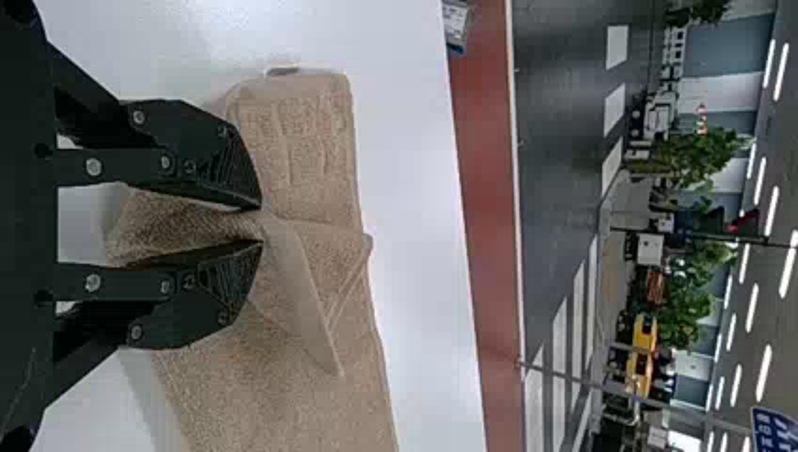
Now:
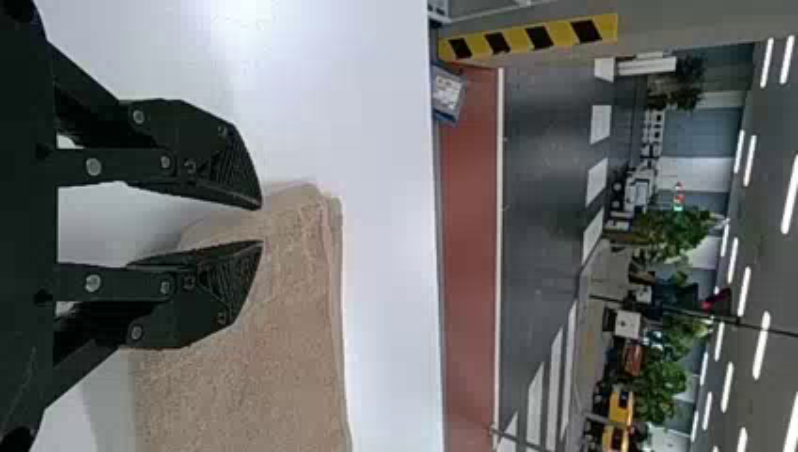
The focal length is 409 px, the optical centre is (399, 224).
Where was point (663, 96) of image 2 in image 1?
[685, 11]
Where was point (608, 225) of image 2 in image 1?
[628, 154]
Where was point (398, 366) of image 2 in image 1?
[427, 288]
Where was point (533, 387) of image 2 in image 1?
[557, 320]
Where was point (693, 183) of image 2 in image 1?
[718, 103]
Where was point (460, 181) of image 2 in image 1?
[472, 118]
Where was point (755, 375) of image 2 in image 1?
[782, 294]
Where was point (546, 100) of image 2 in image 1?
[558, 24]
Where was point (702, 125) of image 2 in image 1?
[728, 39]
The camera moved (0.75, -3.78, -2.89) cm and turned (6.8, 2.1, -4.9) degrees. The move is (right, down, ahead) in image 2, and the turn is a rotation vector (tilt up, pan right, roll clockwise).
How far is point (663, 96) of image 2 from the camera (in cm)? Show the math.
Match in image 1: (685, 11)
Lens distortion: small
Without the rotation = (685, 11) rotated by (-6.8, -2.1, 4.9) degrees = (664, 96)
Shift in x = 664 - 663 = 1 px, too small to triangulate
Depth ≈ 1267.3 cm
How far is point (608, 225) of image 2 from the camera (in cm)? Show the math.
Match in image 1: (628, 154)
Lens distortion: small
Without the rotation = (628, 154) rotated by (-6.8, -2.1, 4.9) degrees = (609, 223)
Shift in y = 223 - 225 = -2 px, too small to triangulate
Depth ≈ 843.3 cm
